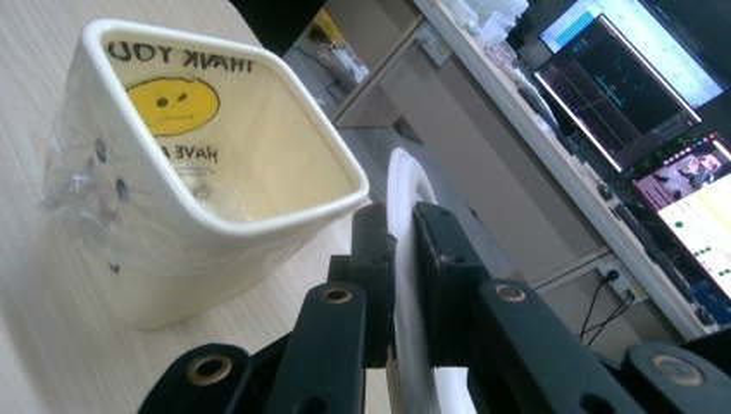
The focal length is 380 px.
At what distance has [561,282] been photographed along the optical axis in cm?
147.9

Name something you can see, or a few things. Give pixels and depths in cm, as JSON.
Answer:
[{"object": "plate", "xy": [406, 259], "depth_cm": 9.0}]

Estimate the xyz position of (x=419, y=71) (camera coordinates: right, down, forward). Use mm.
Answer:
(241, -596, 1646)

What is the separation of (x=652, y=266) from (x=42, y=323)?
163.8cm

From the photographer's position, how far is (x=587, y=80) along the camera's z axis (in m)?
1.629

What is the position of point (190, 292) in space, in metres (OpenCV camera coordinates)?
(-0.111, 0.054, 0.237)

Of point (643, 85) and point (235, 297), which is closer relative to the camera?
point (235, 297)

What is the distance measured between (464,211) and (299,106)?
2119 millimetres

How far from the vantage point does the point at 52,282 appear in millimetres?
250

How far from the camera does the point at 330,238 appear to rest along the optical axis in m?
0.452

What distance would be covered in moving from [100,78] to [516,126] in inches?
57.93

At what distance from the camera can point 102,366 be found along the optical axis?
0.242 metres

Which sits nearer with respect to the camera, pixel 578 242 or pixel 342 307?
pixel 342 307

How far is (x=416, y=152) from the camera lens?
2.389 m

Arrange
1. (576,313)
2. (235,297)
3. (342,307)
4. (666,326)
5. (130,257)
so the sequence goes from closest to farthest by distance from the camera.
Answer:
1. (342,307)
2. (130,257)
3. (235,297)
4. (666,326)
5. (576,313)

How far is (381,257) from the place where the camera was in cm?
8.0

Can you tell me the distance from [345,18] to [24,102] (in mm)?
1706

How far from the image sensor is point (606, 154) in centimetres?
164.7
